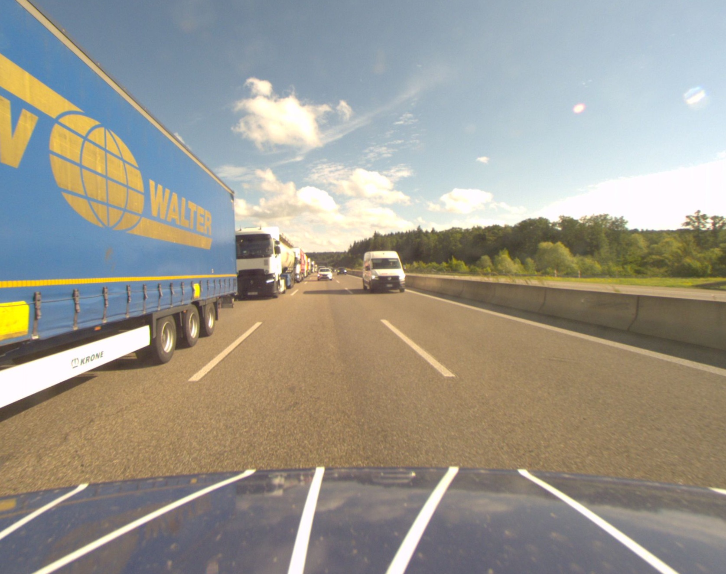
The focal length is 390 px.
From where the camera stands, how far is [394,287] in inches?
966

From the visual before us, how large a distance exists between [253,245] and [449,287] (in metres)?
10.6

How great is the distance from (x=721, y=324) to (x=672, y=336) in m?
0.87

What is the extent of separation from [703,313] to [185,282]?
9410mm

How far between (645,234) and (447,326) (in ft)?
267

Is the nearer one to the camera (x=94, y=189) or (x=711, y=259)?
(x=94, y=189)

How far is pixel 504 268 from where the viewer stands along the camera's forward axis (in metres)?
74.1

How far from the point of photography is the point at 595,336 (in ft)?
30.2

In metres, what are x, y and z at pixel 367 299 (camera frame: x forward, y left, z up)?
(19.59, -0.10, -0.60)

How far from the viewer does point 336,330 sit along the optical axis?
414 inches

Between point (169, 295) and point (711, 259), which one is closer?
point (169, 295)

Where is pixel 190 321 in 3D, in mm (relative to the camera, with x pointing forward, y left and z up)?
(7858, 3610, -713)

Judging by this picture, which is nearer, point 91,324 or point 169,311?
point 91,324

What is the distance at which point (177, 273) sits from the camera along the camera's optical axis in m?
6.80

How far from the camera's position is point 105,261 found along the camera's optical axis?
444cm

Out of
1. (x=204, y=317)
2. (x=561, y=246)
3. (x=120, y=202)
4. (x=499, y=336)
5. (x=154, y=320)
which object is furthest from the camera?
(x=561, y=246)

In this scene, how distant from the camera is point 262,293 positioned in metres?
19.6

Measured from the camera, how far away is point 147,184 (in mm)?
5704

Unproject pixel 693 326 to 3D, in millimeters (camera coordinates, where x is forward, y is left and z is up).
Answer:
(7935, -5919, -703)

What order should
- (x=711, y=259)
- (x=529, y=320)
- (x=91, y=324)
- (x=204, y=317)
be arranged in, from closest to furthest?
(x=91, y=324), (x=204, y=317), (x=529, y=320), (x=711, y=259)

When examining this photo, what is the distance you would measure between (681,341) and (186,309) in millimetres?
9185

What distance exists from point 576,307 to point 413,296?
9866 mm

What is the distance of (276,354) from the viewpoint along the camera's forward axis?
7716 mm
